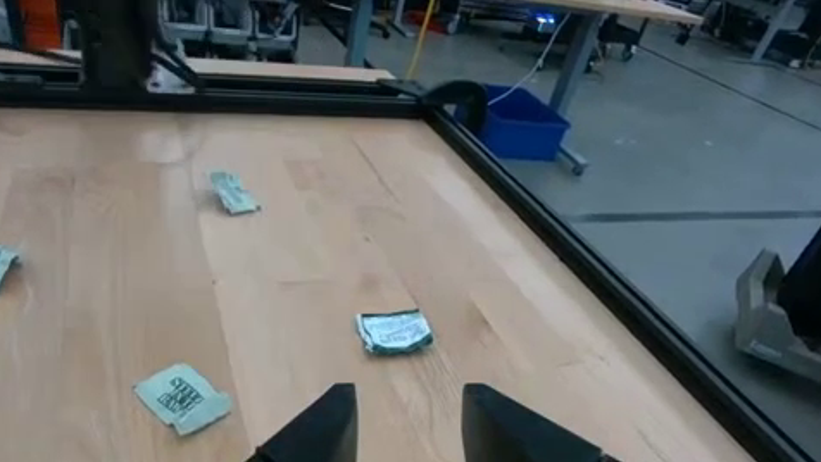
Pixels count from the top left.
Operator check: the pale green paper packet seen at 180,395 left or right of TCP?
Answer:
Left
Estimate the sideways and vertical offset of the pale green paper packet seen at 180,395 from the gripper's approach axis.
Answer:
10.6 cm to the left and 9.5 cm down
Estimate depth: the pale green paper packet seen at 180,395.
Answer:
30.6 cm
